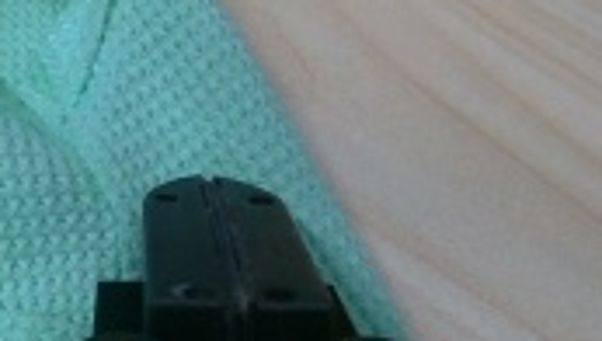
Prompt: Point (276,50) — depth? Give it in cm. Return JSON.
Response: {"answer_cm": 13.8}

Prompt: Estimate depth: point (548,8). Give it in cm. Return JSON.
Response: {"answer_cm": 15.0}

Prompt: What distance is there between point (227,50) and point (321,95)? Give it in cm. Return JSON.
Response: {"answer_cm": 2.6}

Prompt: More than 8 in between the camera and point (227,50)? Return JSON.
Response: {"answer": false}

